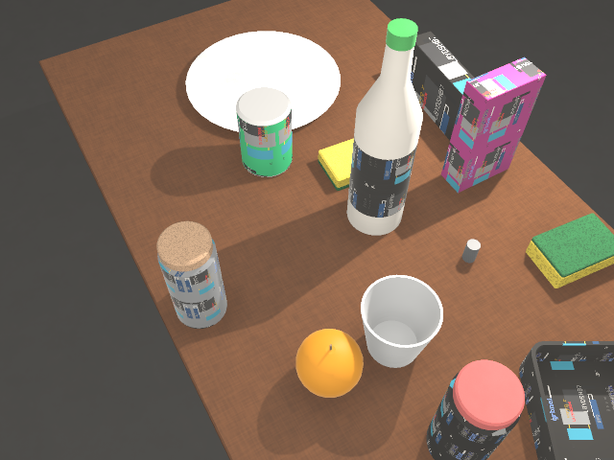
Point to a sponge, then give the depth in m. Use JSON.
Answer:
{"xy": [573, 250], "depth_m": 0.775}

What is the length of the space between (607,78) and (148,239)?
1819mm

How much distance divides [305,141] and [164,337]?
771 mm

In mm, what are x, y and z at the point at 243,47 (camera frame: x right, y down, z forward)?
(-109, -311, 1046)

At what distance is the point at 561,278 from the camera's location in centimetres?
76.0

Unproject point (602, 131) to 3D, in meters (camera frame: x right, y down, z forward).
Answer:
(0.922, -0.306, 1.916)

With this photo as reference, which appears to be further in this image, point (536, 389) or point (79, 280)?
point (79, 280)

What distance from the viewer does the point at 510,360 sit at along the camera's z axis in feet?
2.372

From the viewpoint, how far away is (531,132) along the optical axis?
1.912 metres

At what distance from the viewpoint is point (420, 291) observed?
696mm

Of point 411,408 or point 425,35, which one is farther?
point 425,35

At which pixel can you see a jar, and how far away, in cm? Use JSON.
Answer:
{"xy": [192, 273], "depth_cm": 64.4}

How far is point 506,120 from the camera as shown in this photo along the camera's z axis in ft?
2.592

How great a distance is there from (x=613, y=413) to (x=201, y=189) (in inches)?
23.15

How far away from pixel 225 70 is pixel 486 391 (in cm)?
69.2

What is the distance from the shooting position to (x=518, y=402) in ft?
1.769

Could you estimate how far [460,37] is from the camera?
2.188m

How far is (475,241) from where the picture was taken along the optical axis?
788 mm
